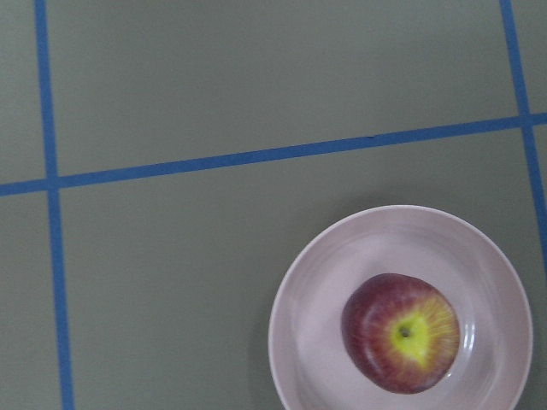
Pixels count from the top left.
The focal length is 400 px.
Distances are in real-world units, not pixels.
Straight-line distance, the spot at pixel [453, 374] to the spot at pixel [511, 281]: 9 centimetres.
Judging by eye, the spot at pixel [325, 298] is 32 centimetres from the camera.
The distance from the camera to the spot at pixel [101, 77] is 34 centimetres.
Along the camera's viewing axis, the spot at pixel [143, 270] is 33 centimetres out.
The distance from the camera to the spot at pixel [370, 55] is 34 centimetres.
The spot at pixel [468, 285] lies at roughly 32 centimetres from the camera.
